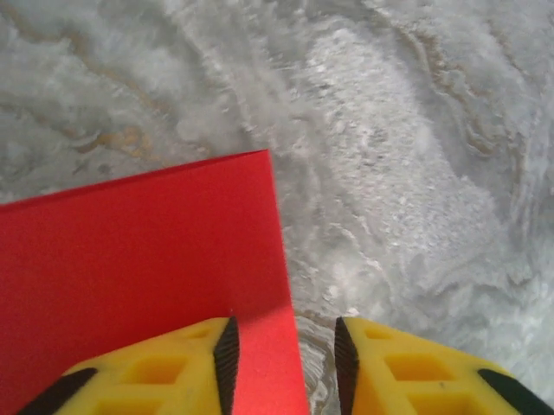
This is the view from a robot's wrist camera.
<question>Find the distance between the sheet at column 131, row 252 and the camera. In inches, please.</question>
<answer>2.9 inches.</answer>
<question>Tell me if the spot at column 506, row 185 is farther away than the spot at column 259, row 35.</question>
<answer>Yes.</answer>
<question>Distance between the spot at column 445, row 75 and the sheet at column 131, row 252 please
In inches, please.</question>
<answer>5.5 inches.</answer>
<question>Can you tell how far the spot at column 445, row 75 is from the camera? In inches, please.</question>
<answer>5.6 inches.</answer>
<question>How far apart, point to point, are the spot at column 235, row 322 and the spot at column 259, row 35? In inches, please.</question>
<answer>3.0 inches.</answer>
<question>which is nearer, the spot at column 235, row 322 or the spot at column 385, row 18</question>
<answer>The spot at column 235, row 322.</answer>
